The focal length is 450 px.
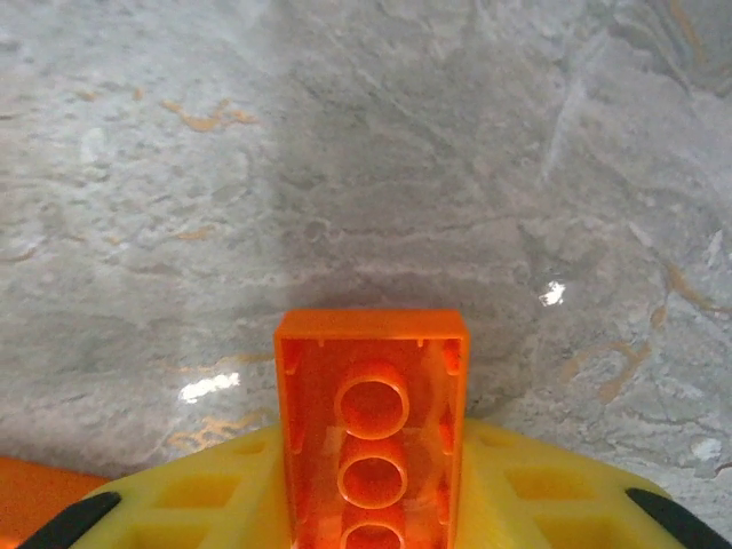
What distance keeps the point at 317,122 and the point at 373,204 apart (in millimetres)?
17

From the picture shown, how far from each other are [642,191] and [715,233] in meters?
0.016

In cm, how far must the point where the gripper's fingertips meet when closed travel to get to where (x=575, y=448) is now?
4.4

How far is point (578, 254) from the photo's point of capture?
0.271 ft

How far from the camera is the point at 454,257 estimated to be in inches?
3.31

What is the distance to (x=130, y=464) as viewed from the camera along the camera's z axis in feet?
0.336

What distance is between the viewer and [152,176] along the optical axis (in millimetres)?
82

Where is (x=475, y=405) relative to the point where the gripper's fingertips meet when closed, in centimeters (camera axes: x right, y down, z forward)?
(2.1, -0.8, 0.0)

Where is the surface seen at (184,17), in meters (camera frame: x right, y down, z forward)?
(-0.030, -0.043, 0.074)

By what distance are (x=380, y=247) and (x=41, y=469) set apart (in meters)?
0.095

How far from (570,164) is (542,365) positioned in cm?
3.9

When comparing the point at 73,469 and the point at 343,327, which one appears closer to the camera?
the point at 343,327

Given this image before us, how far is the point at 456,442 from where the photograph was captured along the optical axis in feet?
0.258

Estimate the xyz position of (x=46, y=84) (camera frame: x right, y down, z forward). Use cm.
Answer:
(-5.7, -3.4, 7.8)

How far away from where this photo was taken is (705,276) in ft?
0.270

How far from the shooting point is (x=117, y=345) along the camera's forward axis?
9.3 centimetres

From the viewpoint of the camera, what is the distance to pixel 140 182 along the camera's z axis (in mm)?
82

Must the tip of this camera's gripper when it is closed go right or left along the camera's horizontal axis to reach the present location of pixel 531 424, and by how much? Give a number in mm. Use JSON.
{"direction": "right", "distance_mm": 34}

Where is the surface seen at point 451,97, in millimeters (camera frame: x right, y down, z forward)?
(14, -30, 75)

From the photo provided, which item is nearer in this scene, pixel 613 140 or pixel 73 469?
pixel 613 140

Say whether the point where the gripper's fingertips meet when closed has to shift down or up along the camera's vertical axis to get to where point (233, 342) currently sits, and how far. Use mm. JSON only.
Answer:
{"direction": "up", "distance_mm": 22}

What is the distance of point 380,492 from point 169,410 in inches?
1.93

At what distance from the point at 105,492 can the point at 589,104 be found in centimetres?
9.7

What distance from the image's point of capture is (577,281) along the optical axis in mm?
84
